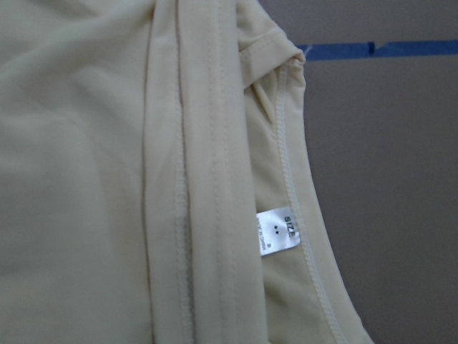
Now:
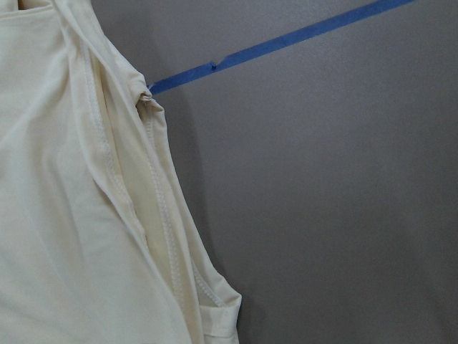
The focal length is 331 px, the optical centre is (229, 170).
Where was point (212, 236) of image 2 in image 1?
[355, 276]
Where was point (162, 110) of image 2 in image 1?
[303, 85]
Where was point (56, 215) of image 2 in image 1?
[123, 210]
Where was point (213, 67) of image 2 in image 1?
[371, 51]
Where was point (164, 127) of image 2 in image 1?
[300, 110]
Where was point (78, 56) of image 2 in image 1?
out of view
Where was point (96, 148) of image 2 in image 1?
[206, 115]
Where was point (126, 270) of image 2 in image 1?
[240, 317]
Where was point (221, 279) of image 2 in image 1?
[366, 339]
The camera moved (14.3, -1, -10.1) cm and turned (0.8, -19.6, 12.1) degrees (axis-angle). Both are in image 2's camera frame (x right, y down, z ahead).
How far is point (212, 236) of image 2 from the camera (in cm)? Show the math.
Match in image 1: (355, 276)
Lens distortion: small
Without the rotation = (355, 276) rotated by (-0.8, 19.6, -12.1) degrees = (539, 258)
Parallax in x = 539 - 212 = 327 px
Pixels from centre = 539 - 229 = 310 px
Depth = (focal length * move right - pixels from centre * move ahead) / parallax = (331 * 14.3 - 310 * (-10.1)) / 327 = (4733.3 - (-3131)) / 327 = 7864.3 / 327 = 24.0 cm
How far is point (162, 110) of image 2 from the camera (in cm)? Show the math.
Match in image 1: (303, 85)
Lens distortion: small
Without the rotation = (303, 85) rotated by (-0.8, 19.6, -12.1) degrees = (412, 50)
Parallax in x = 412 - 162 = 250 px
Pixels from centre = 412 - 229 = 183 px
Depth = (focal length * move right - pixels from centre * move ahead) / parallax = (331 * 14.3 - 183 * (-10.1)) / 250 = (4733.3 - (-1848.3)) / 250 = 6581.6 / 250 = 26.3 cm
